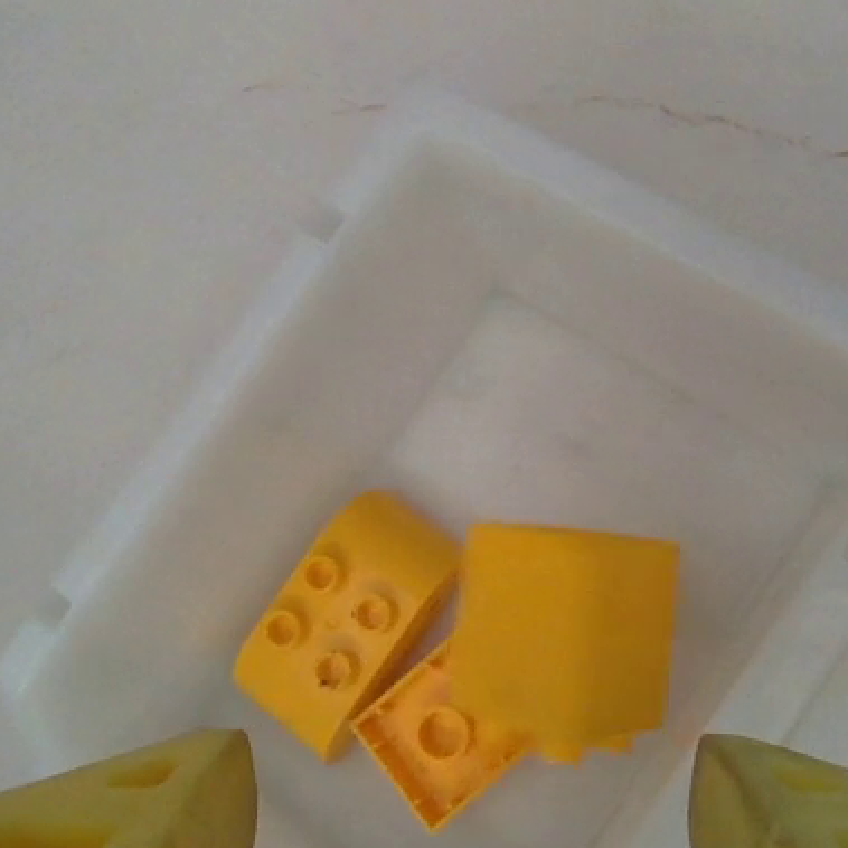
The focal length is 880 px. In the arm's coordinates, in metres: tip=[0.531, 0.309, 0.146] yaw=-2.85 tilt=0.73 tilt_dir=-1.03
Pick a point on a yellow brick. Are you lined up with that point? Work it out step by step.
Yellow brick: at (354, 607)
Going straight down, the gripper lands at: (557, 729)
Gap right in the image ≈ -0.049 m
Gap up in the image ≈ 0.025 m
Image right, in the arm's axes = (cos(yaw), sin(yaw)) = (cos(-2.85), sin(-2.85)) = (-0.958, -0.287)
Image up, in the arm's axes = (-sin(yaw), cos(yaw)) = (0.287, -0.958)
Move = gap right · image right + gap up · image up = -0.049 · (-0.958, -0.287) + 0.025 · (0.287, -0.958) = (0.054, -0.010) m
Target = tip + move = (0.531, 0.309) + (0.054, -0.010) = (0.585, 0.299) m
Distance to move = √(0.054² + (-0.010)²) = 0.055 m
Lined up (within 0.02 m)? 0.055 ≥ 0.02, so no
